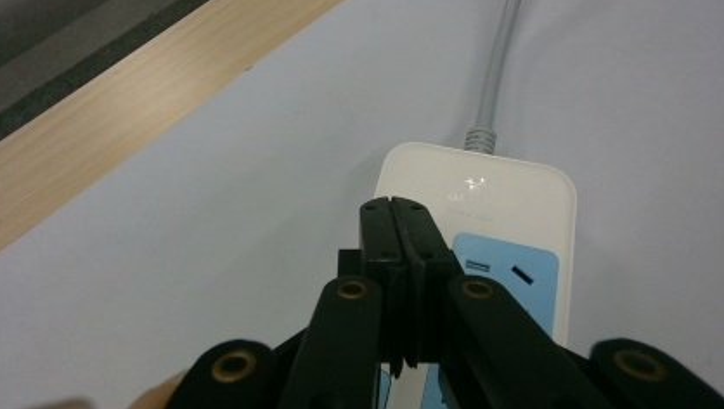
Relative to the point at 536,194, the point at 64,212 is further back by 0.056 m.
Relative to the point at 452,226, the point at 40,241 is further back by 0.052 m.
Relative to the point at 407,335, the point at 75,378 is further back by 0.078 m.
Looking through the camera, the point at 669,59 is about 0.193 m away.
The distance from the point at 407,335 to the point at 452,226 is 0.061 m.
